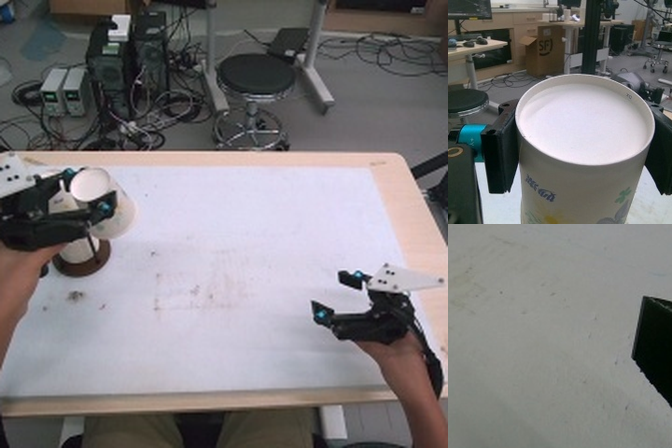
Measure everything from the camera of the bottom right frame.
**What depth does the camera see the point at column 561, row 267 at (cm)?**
27.6 centimeters

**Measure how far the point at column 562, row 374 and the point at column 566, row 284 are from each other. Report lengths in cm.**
9.4 centimeters

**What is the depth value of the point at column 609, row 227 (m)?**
0.327 meters

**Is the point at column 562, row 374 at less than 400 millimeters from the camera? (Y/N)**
Y

